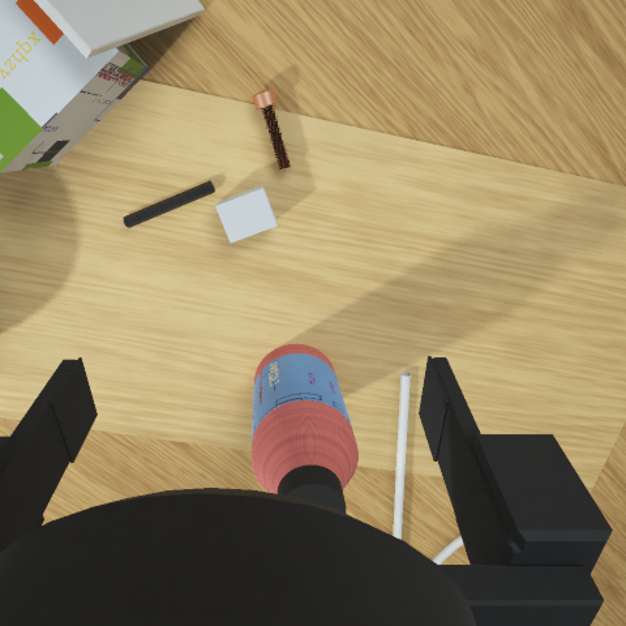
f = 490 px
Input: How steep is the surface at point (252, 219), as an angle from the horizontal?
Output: 0°
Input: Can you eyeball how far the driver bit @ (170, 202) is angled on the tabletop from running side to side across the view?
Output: 21°
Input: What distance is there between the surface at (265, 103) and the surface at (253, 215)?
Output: 5.8 cm
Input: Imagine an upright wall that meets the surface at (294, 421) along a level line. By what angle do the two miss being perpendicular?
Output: 61°
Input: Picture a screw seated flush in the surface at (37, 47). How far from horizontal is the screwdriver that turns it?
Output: 90°
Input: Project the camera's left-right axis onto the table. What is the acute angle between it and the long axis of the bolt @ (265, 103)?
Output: 74°
